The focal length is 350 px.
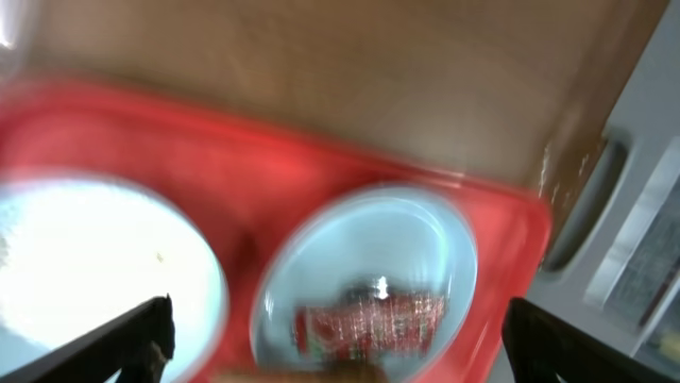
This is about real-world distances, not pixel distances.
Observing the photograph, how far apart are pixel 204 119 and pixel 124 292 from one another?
0.338ft

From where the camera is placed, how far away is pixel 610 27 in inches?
11.33

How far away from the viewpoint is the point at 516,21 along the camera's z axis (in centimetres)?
24.9

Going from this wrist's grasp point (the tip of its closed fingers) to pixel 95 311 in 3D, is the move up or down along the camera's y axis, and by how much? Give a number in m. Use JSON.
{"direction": "down", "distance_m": 0.029}

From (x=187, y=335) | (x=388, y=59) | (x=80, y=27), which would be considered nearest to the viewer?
(x=80, y=27)

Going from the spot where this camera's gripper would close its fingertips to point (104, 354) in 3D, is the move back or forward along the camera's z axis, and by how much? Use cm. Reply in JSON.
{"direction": "back", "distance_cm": 2.6}

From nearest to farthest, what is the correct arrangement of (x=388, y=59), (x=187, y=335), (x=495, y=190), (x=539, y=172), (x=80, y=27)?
(x=80, y=27), (x=187, y=335), (x=388, y=59), (x=495, y=190), (x=539, y=172)

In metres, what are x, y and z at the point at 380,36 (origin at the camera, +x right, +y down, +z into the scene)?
(0.025, -0.097, 0.213)

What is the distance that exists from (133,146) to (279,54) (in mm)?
92

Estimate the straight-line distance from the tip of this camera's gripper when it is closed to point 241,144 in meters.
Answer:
0.131

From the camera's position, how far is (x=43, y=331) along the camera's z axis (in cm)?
17.4

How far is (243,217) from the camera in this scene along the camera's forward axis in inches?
8.32

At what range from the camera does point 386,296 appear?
0.266 m

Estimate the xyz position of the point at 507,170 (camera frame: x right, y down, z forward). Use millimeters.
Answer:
(143, -19, 293)

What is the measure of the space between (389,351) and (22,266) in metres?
0.247

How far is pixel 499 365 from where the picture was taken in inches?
13.85

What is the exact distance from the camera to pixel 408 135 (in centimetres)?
24.3

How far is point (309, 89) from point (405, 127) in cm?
7.4

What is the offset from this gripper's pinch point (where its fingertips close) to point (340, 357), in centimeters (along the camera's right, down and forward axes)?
(0.1, 8.9, 16.0)

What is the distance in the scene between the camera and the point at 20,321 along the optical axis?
17.0 centimetres

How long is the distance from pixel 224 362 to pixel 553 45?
34.4cm

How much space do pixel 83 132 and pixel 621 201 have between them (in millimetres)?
394

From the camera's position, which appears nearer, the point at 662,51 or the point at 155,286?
the point at 155,286

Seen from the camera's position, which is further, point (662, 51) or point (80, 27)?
point (662, 51)

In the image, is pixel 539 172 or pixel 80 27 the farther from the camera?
pixel 539 172

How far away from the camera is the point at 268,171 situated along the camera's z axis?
20.8 cm

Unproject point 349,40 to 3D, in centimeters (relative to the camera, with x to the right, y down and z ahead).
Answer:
(0.5, -9.1, 20.6)
